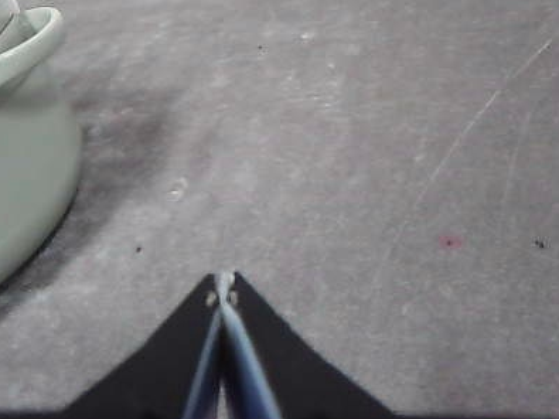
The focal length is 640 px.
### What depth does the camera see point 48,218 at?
33.4cm

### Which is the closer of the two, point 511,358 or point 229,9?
Point 511,358

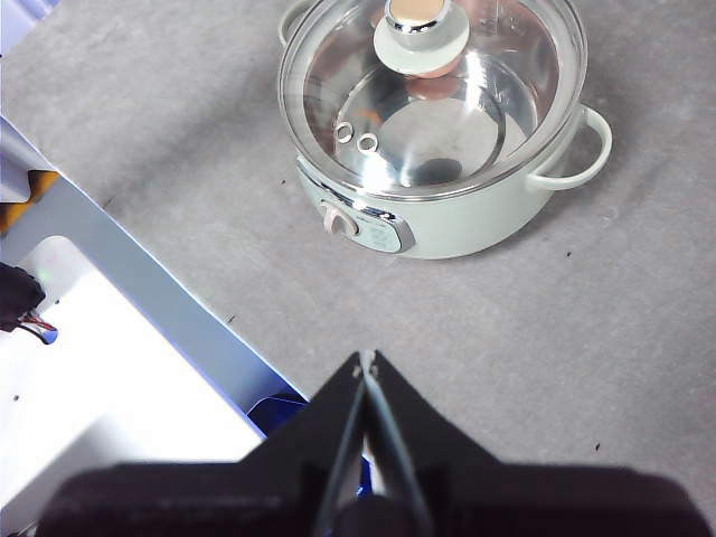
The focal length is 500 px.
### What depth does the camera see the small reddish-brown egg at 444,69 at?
36.5cm

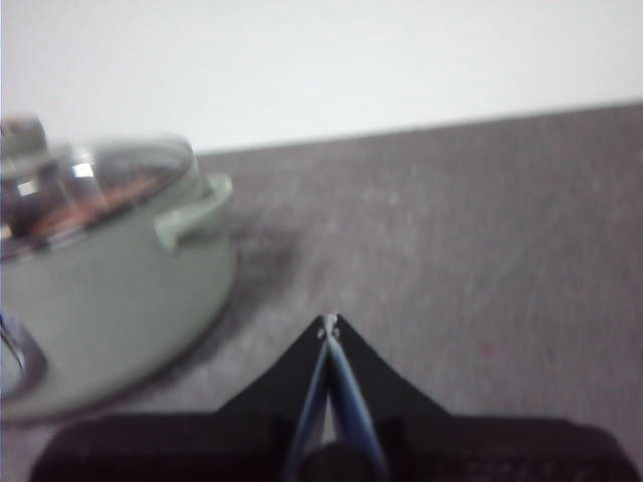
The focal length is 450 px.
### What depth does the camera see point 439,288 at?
37.2cm

